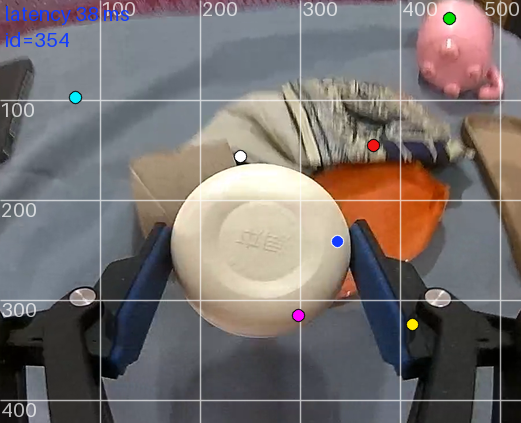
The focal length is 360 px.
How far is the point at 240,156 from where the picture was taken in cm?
20.5cm
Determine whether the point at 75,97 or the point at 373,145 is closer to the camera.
the point at 373,145
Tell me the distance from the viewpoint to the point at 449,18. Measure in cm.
24.5cm
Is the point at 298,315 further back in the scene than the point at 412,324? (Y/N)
Y
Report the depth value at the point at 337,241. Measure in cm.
11.2cm
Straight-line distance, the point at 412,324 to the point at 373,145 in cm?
13.0cm
